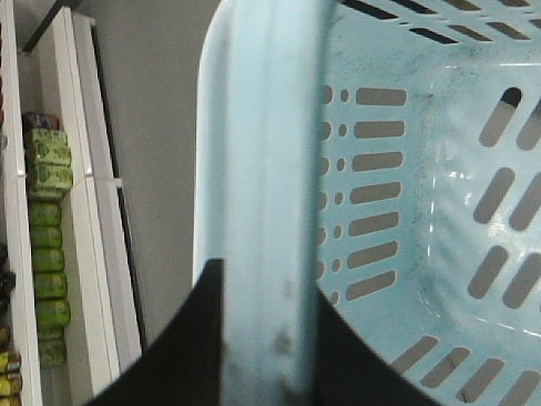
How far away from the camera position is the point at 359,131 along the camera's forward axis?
11.58 inches

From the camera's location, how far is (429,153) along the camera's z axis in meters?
0.320

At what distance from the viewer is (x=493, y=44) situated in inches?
10.64

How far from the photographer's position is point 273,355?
0.083m

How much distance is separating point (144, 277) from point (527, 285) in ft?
6.589

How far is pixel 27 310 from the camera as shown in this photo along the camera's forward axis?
2.009 m

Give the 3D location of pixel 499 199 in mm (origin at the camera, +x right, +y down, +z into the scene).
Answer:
(123, -2, 302)

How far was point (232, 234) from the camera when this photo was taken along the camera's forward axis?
0.285 feet

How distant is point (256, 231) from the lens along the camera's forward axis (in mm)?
85

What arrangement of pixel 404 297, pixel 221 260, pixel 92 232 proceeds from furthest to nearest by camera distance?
pixel 92 232, pixel 404 297, pixel 221 260

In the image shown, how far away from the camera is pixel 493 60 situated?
28.3 cm

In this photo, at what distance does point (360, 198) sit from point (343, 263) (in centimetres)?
3.7

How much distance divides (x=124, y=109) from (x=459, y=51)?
1.958 metres

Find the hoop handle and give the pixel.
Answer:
(289,49)

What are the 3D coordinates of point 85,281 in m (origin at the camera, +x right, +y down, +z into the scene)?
(-0.733, 0.310, 2.194)

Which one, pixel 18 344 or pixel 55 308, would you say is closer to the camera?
pixel 18 344

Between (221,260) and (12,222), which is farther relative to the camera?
(12,222)

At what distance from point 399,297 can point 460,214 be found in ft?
0.194
